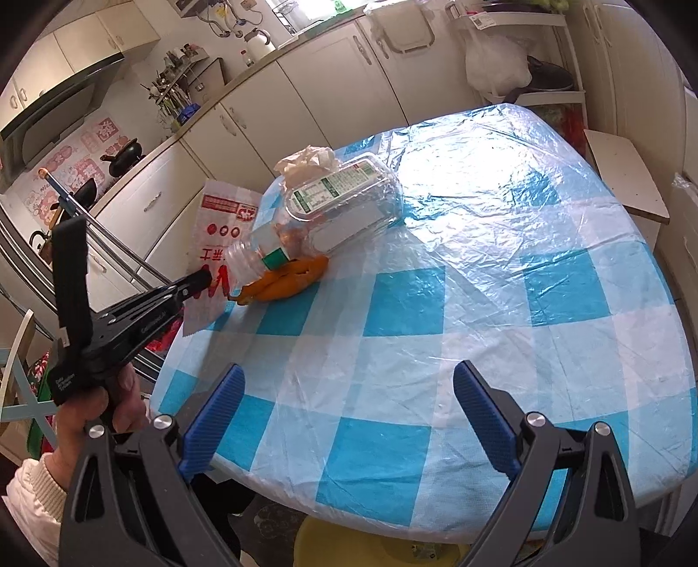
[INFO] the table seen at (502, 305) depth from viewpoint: 5.8 inches.
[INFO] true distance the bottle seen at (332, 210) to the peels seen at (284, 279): 3.0 inches.
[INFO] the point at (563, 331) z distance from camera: 4.5 inches.
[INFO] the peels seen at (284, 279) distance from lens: 9.3 inches.
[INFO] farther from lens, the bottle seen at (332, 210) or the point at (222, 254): The point at (222, 254).
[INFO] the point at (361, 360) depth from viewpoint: 6.7 inches.
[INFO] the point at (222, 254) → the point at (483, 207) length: 9.7 inches.
